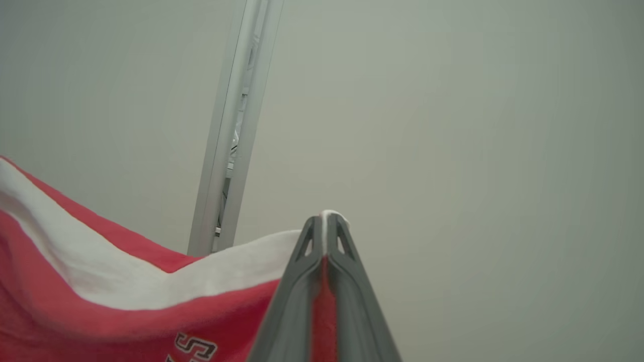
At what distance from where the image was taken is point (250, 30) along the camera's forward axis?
41.6 cm

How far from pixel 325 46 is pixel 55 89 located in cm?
55.9

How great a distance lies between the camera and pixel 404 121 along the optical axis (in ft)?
1.244

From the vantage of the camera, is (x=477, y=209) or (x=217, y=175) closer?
(x=477, y=209)

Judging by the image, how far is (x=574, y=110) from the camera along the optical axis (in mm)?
329

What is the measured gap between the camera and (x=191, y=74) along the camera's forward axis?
437 mm

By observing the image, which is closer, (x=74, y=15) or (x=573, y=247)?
(x=573, y=247)

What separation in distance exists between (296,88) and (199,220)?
0.943 ft

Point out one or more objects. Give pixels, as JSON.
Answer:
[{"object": "garment", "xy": [100, 311]}]

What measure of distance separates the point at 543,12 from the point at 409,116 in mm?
239

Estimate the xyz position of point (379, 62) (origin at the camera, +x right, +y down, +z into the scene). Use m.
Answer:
(0.091, -0.219, 0.386)

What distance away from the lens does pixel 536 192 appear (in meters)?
0.342

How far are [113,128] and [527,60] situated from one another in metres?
0.708

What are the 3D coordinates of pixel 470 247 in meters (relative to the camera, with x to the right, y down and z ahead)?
(0.219, 0.068, 0.362)

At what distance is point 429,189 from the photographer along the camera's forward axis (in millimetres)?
374

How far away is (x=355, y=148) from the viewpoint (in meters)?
0.398

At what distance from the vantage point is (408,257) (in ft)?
1.251
